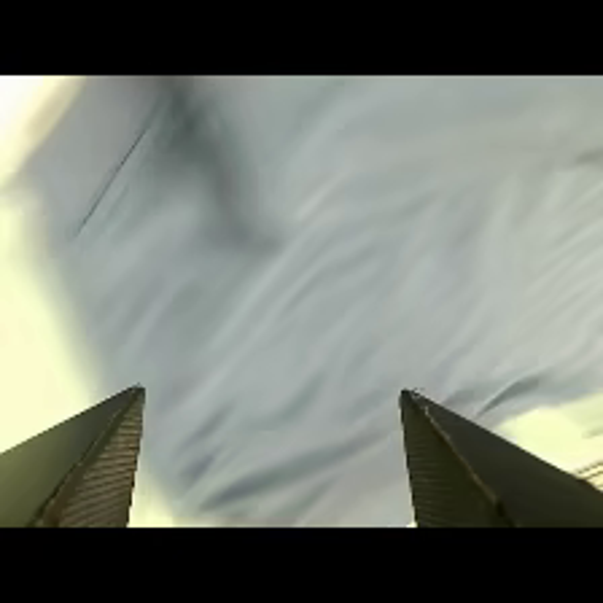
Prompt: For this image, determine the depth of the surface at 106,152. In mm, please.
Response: 191

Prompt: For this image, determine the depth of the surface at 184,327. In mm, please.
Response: 250

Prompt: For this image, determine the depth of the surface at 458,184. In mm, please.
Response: 277

